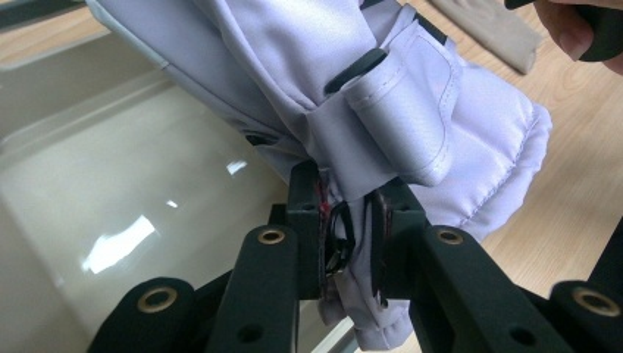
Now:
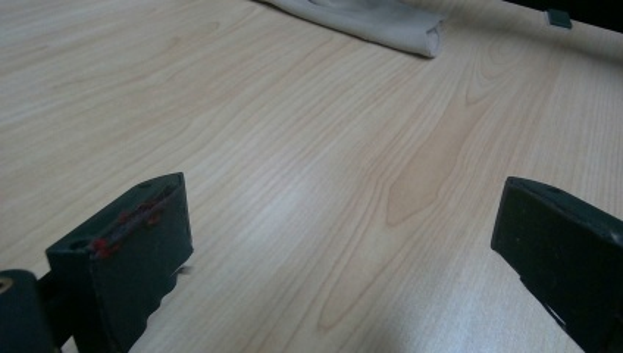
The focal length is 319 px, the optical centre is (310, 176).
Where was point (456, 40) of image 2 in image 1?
[544, 61]
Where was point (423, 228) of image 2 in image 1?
hidden
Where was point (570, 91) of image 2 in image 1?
[602, 122]
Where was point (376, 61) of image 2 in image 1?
[490, 68]
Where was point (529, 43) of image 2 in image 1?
[594, 75]
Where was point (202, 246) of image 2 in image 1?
hidden
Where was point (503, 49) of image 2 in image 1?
[573, 76]
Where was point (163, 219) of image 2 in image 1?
on the gripper
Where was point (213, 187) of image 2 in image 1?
hidden
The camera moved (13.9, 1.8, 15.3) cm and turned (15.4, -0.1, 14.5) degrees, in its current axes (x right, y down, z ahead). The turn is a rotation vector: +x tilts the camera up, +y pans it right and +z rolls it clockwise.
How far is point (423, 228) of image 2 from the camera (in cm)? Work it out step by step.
Match in image 1: hidden, so can't triangulate
Depth ≈ 15.3 cm
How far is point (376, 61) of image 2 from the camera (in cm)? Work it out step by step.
Match in image 1: (490, 68)
Lens distortion: small
With the camera's turn undone = (490, 68) rotated by (-15.4, 0.1, -14.5) degrees = (458, 119)
Parallax in x = 458 − 376 = 82 px
Pixels from centre = 458 − 310 = 148 px
Depth = (focal length × move right − pixels from centre × move ahead) ÷ parallax = (319 × 13.9 − 148 × 15.3) ÷ 82 = (4434.1 − 2264.4) ÷ 82 = 2169.7 ÷ 82 = 26.5 cm
